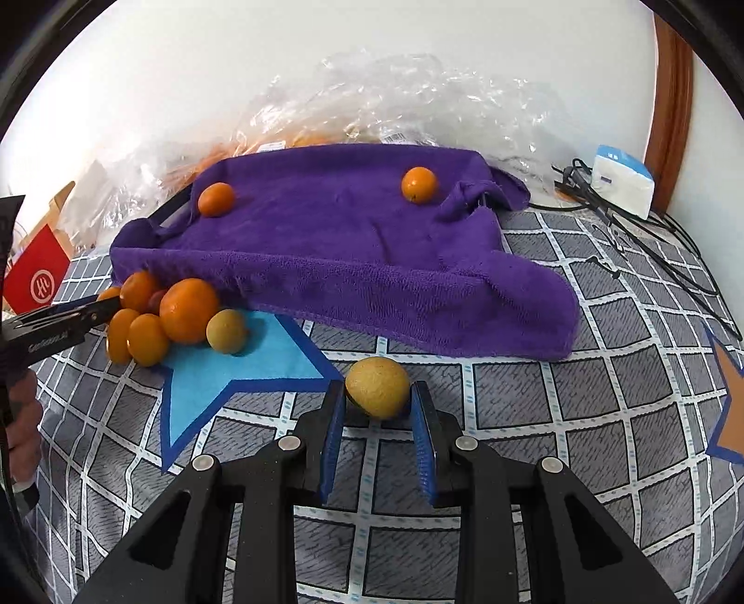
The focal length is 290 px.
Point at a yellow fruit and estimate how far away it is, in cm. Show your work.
Position in the image: (378, 386)
Opposite edges: (346, 388), (410, 388)
Size in pixels = 410 - 346 = 64 px
Actual size: about 2.5 cm
Distance from the camera = focal length * actual size / size in pixels = 290 * 2.5 / 64 = 11.3 cm
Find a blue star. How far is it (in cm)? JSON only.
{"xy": [232, 366], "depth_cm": 14.4}
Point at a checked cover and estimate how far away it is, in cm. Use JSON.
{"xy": [558, 418], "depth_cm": 10.8}
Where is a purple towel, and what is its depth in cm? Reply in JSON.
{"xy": [353, 251], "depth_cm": 18.6}
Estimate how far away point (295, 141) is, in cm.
31.3
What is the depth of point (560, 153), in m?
0.338
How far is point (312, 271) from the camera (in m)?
0.136
